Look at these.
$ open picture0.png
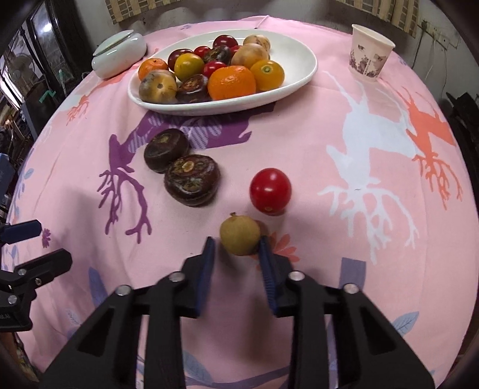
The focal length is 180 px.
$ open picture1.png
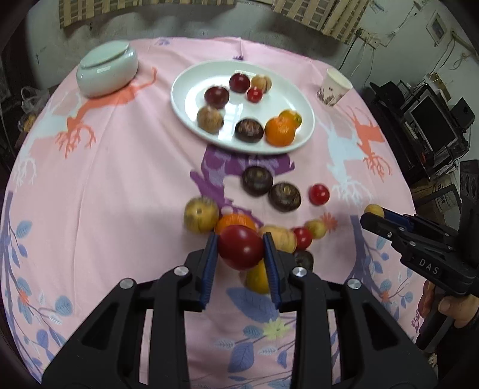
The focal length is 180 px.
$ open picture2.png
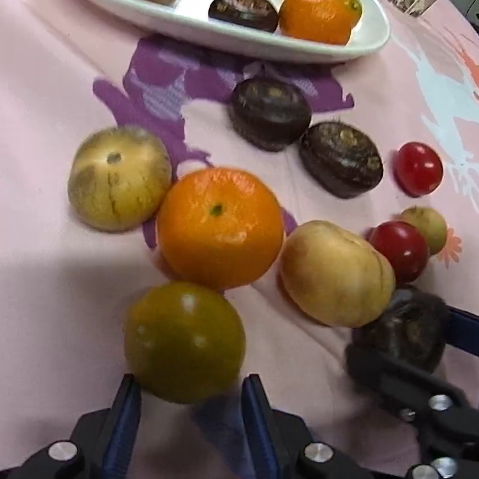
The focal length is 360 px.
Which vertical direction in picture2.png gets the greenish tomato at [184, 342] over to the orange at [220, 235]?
up
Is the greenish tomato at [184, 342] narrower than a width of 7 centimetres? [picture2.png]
Yes.
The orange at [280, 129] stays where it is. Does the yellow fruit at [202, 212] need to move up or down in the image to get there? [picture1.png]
up
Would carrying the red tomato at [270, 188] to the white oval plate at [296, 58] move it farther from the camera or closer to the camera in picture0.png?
farther
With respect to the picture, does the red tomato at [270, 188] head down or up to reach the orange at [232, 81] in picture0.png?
up
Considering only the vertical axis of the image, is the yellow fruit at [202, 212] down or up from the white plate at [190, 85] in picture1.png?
down
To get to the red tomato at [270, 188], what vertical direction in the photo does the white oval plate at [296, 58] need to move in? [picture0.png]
down
